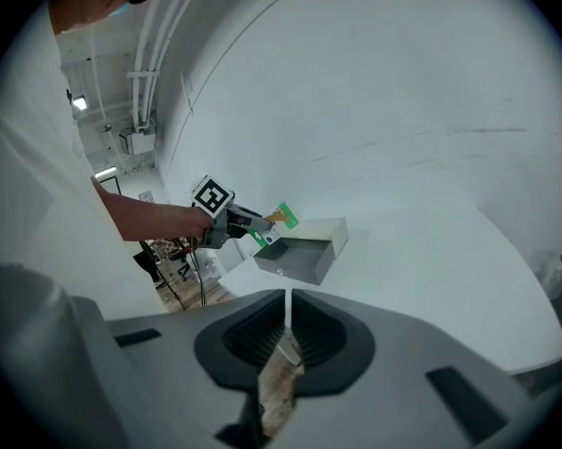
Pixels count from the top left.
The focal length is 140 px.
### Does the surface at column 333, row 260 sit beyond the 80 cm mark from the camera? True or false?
false

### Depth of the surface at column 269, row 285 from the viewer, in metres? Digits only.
0.368

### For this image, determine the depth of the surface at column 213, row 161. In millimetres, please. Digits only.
1183

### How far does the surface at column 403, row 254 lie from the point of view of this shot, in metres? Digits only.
0.290

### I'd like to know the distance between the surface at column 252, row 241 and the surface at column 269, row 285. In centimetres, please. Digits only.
97.6

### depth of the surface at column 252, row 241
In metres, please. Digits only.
1.316

